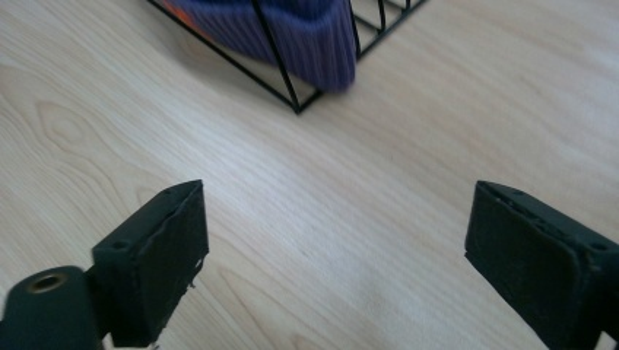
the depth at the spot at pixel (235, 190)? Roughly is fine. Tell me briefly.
It's roughly 183 mm from the lens.

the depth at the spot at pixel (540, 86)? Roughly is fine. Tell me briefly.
It's roughly 219 mm from the lens.

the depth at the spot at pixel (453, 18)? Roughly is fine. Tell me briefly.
It's roughly 246 mm from the lens.

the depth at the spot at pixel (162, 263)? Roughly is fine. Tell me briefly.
It's roughly 68 mm from the lens.

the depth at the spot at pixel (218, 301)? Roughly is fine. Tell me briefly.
It's roughly 158 mm from the lens.

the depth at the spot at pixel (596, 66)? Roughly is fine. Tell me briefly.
It's roughly 228 mm from the lens.

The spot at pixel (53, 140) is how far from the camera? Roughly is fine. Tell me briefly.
I'd estimate 194 mm.

